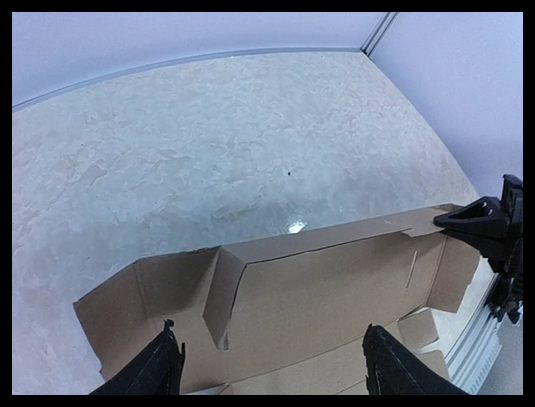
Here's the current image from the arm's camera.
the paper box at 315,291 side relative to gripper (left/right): Right.
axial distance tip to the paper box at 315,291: 136 millimetres.
